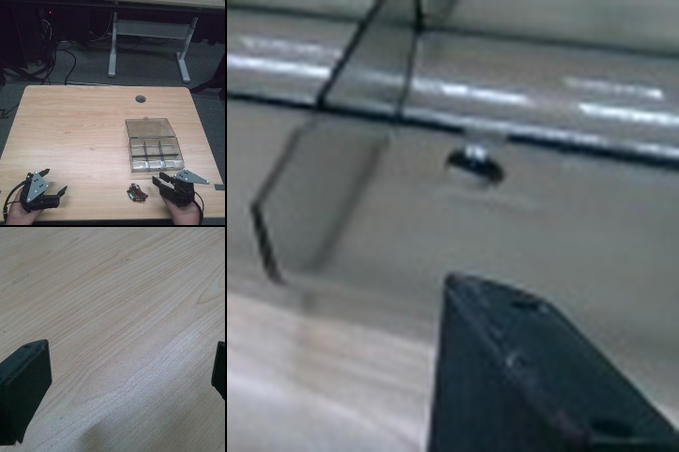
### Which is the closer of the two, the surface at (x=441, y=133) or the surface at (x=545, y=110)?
The surface at (x=441, y=133)

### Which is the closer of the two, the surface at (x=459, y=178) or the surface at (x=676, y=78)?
The surface at (x=459, y=178)

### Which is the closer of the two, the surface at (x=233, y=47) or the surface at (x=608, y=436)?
The surface at (x=608, y=436)

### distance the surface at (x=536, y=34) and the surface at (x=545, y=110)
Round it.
2 cm

